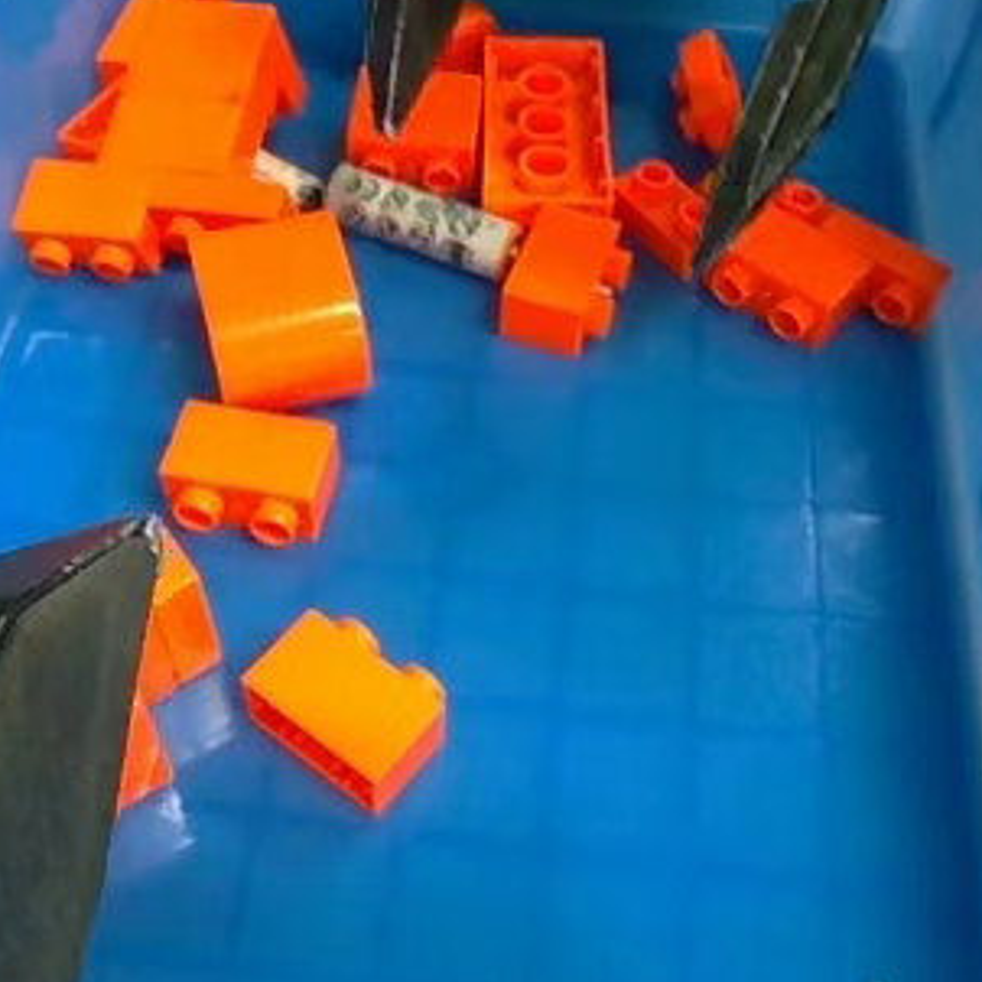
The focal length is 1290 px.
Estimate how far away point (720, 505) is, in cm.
25.0
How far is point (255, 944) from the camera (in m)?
0.199
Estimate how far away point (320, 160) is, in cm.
30.3
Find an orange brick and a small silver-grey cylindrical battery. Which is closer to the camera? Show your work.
Orange brick: at (359, 716), depth ≈ 20.8 cm
Small silver-grey cylindrical battery: at (473, 238), depth ≈ 27.6 cm
Compare the depths: 20.8 < 27.6
Closer: orange brick
